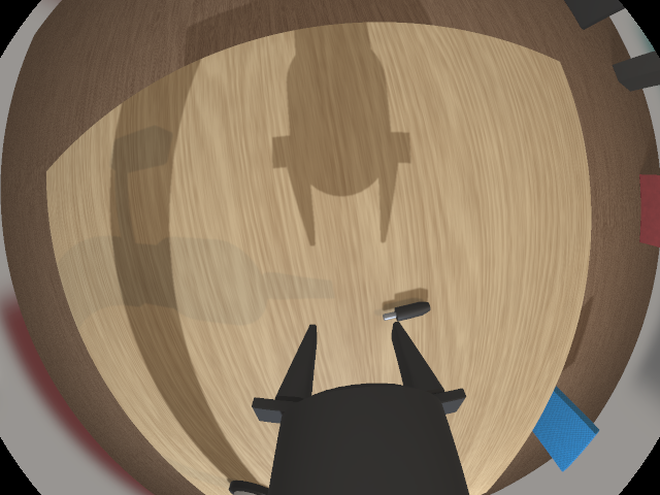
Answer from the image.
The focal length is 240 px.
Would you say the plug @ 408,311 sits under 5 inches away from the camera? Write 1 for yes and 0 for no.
0
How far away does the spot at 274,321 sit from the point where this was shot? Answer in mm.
It's about 189 millimeters away.
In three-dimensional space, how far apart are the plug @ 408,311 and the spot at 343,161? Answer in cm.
approx 12.6 centimeters
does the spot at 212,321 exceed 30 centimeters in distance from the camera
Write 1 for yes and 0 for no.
0
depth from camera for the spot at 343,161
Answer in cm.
Maybe 16.5 centimeters.
